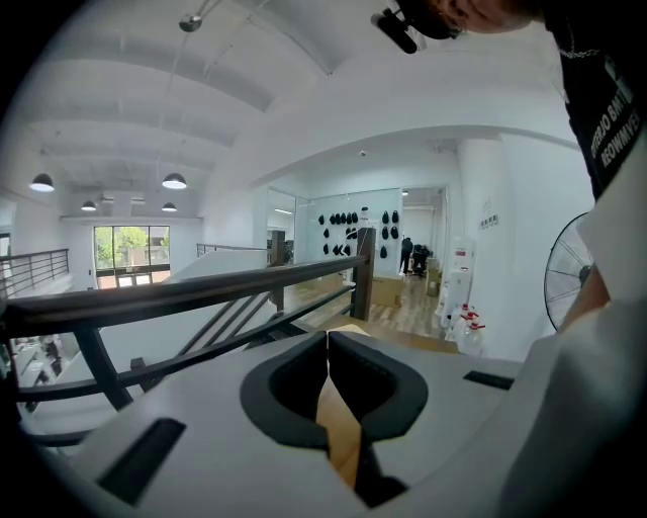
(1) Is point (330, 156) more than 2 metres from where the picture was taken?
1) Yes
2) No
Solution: 2) No
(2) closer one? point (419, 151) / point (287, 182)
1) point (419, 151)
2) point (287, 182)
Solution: 1) point (419, 151)
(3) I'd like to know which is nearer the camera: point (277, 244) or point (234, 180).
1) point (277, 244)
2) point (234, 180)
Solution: 1) point (277, 244)
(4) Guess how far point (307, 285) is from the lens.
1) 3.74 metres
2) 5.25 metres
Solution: 1) 3.74 metres
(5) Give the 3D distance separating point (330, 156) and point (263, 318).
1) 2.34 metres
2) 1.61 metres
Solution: 1) 2.34 metres
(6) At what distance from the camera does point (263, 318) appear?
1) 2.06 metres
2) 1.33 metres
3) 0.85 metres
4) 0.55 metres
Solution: 1) 2.06 metres
